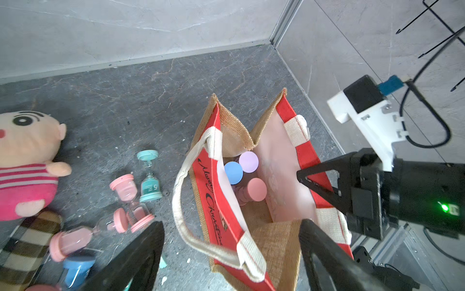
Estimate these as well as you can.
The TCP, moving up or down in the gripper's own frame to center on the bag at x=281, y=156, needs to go 7 cm down.
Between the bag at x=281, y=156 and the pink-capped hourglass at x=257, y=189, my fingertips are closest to the bag.
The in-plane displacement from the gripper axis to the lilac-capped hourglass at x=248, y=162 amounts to 3 cm to the right and 10 cm down.
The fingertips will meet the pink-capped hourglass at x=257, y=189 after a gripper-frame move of 5 cm to the right, 15 cm down and 19 cm forward.
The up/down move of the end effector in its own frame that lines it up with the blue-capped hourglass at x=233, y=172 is 11 cm down.
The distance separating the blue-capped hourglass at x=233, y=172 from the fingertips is 22 cm.
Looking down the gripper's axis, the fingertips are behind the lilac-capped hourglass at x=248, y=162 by 22 cm.
